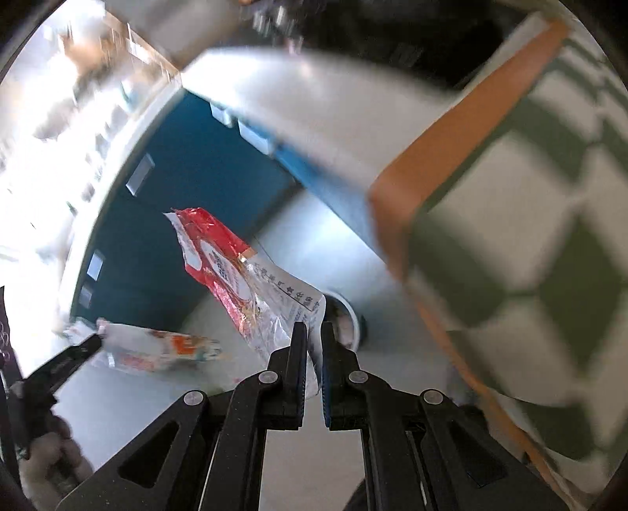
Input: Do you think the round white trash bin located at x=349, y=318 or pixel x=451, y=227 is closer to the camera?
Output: pixel x=451, y=227
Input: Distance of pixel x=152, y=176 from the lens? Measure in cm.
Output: 61.1
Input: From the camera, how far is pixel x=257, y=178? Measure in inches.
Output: 36.1
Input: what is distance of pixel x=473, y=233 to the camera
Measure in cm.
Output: 8.8
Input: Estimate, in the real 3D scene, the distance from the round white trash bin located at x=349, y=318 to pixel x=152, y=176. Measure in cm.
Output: 75.9
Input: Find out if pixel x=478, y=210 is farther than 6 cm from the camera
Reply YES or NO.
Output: YES.
